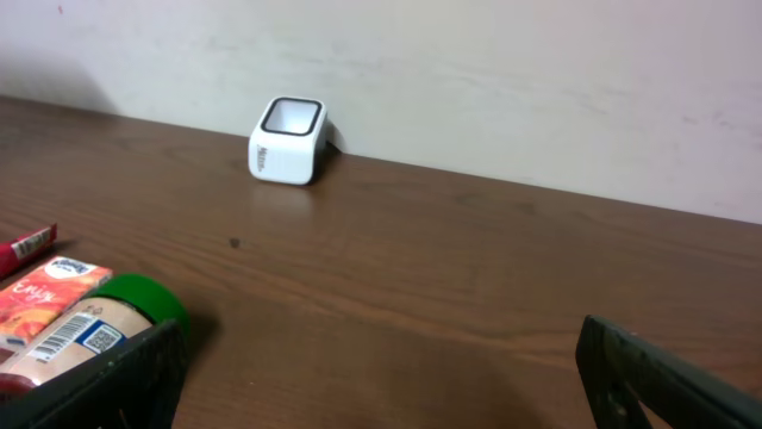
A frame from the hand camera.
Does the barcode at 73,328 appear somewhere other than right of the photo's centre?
yes
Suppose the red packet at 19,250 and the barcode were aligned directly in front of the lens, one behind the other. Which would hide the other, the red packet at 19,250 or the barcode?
the barcode
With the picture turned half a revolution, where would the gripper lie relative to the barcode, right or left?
left
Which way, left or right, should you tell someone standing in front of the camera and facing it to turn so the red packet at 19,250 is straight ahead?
right
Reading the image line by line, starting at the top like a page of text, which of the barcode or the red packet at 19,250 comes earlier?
the red packet
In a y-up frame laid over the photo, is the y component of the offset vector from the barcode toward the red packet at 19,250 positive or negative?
positive
